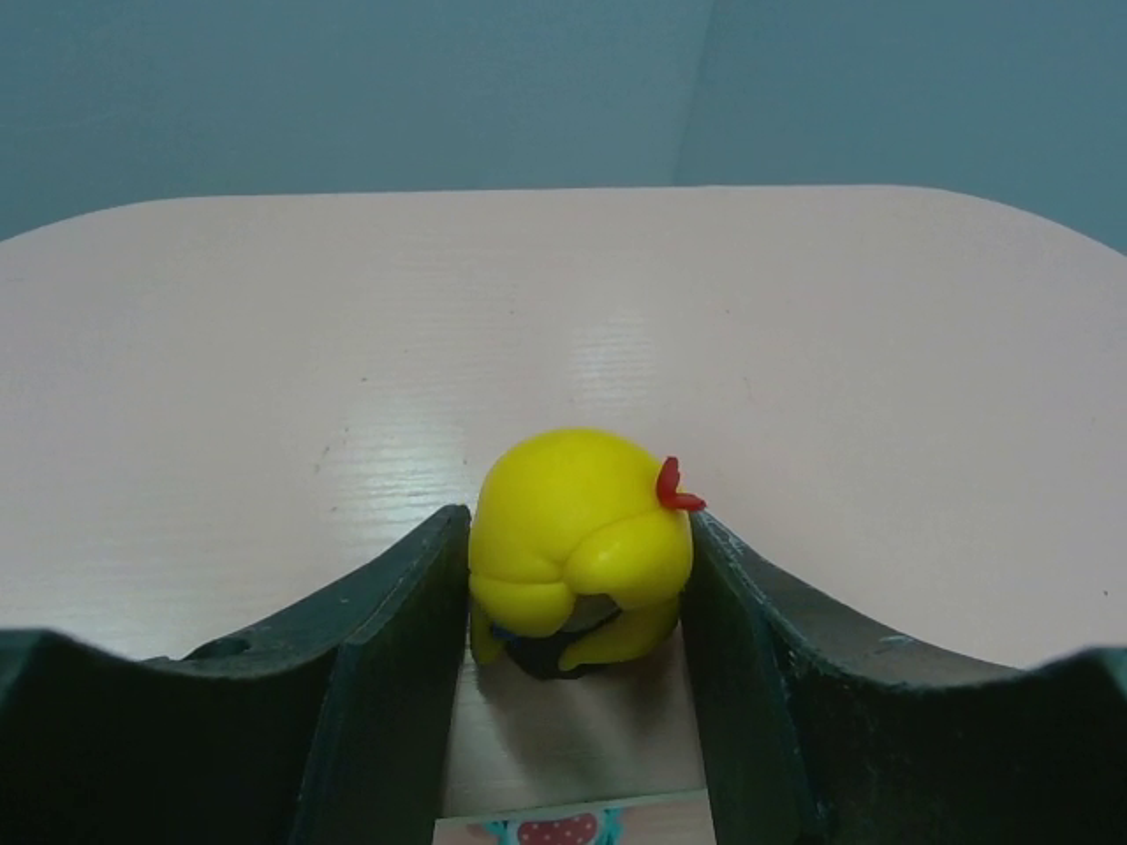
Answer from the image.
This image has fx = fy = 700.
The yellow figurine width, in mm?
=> 34 mm.
